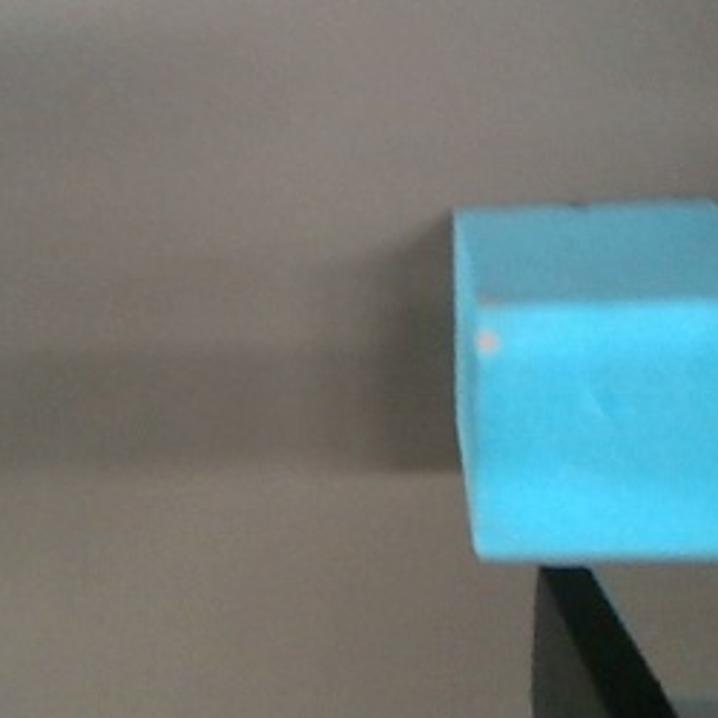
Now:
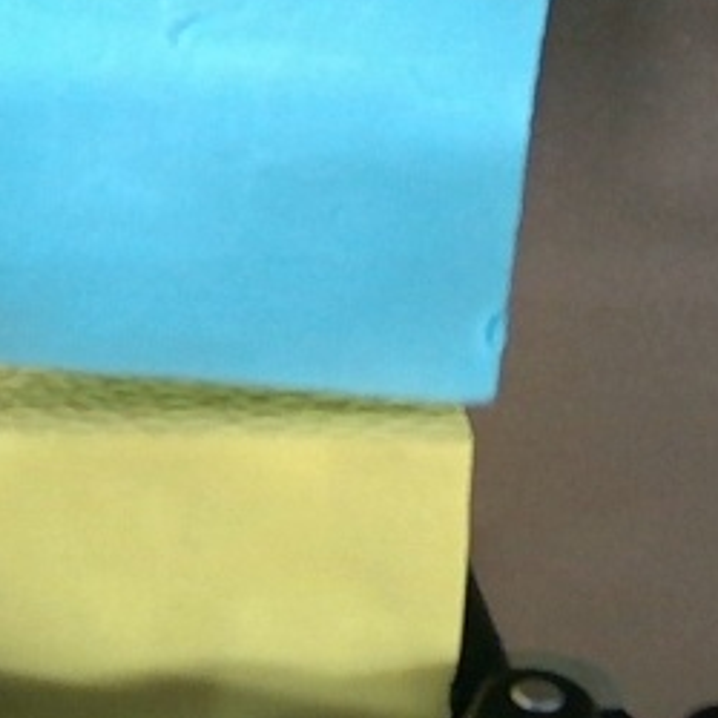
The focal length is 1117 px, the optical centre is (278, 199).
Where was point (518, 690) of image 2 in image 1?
on the gripper
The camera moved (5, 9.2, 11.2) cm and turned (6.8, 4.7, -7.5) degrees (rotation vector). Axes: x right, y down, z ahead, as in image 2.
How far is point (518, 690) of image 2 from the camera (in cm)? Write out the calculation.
Match in image 1: it moves with the camera, so can't triangulate
Estimated depth ≈ 11.5 cm
